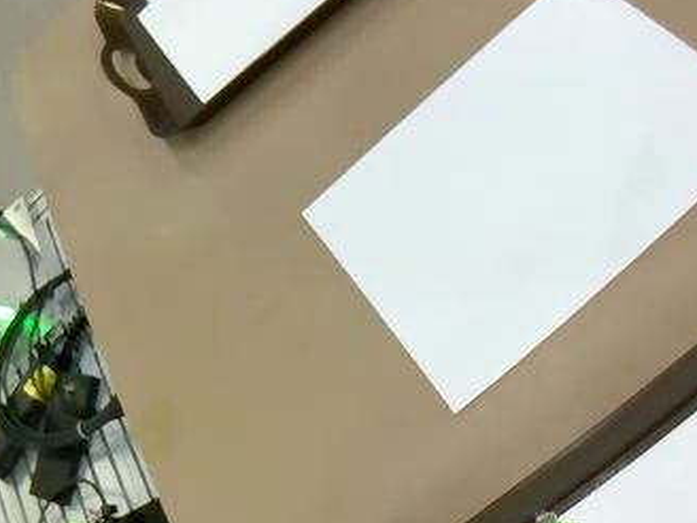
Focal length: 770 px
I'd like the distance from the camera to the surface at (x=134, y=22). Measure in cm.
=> Roughly 80.3 cm from the viewpoint.
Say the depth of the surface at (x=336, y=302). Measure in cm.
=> Somewhere near 55.7 cm.
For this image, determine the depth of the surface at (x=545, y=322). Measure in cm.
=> Its depth is about 47.8 cm.
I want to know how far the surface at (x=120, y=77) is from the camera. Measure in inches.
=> I'd say 28.8 in.
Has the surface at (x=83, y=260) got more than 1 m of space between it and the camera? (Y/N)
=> N.
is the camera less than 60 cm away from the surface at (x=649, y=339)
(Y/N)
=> Y.
